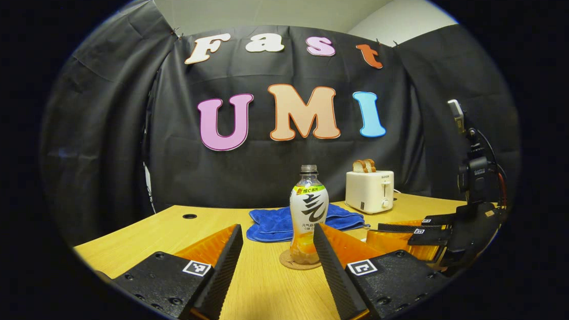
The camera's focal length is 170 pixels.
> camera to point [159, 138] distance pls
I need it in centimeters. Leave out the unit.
54.4
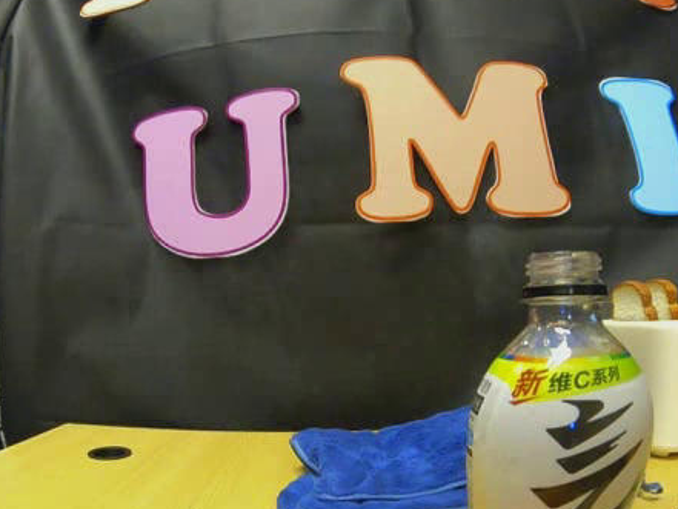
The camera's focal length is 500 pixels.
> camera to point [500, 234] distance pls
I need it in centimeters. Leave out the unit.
71.5
